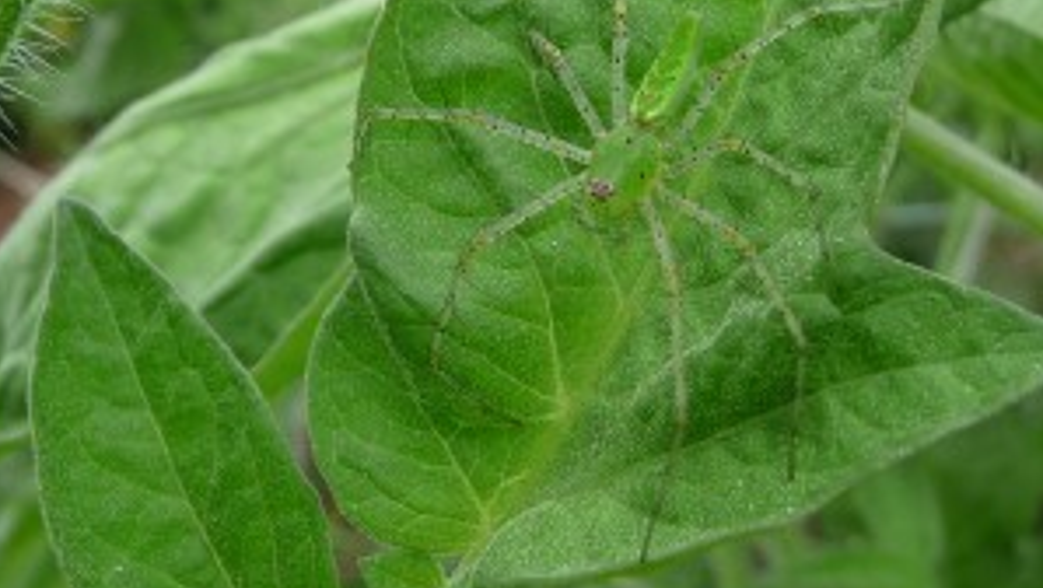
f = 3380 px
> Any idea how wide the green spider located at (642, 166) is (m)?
0.031 m
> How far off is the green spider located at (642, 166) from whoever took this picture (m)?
0.218 m
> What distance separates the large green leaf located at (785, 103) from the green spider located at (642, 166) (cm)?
2.3 cm
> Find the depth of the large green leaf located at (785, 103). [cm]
19.8 cm
